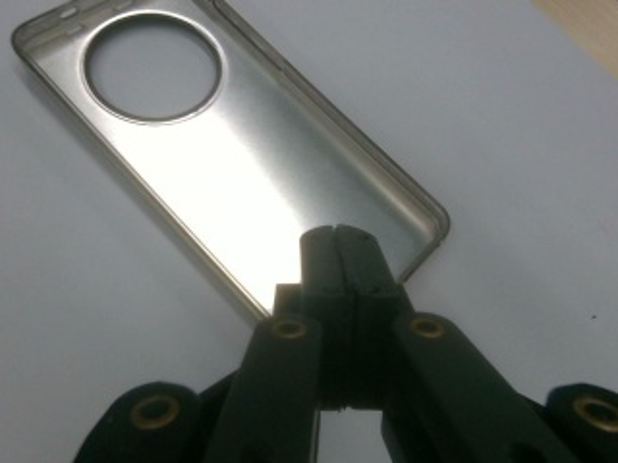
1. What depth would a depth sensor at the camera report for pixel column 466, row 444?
4.6 cm, roughly.
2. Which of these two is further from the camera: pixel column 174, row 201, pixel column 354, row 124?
Pixel column 354, row 124 is more distant.
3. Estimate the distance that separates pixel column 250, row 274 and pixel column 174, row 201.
Roughly 3.9 cm in a straight line.
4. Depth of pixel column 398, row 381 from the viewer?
Pixel column 398, row 381 sits about 6.7 cm away.
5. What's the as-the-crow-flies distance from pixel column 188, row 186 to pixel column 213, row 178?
That's roughly 1.0 cm.
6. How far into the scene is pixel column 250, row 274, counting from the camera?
14.8 cm.
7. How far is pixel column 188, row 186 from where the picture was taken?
It's roughly 15.5 cm from the lens.
